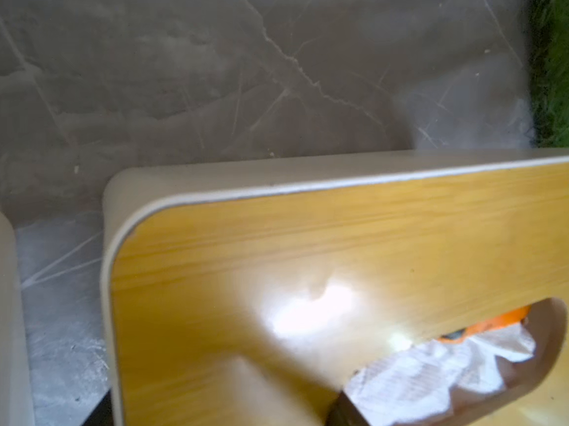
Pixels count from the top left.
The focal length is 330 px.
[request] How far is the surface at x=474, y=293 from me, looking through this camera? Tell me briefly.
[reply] Its depth is about 111 mm.
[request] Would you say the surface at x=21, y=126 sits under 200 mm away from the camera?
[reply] yes
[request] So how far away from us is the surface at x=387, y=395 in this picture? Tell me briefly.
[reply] It's about 121 mm away.
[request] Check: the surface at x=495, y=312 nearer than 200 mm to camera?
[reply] yes
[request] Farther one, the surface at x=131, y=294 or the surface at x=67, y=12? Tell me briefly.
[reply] Looks like the surface at x=67, y=12.
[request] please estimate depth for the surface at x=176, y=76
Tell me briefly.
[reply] About 140 mm from the camera.
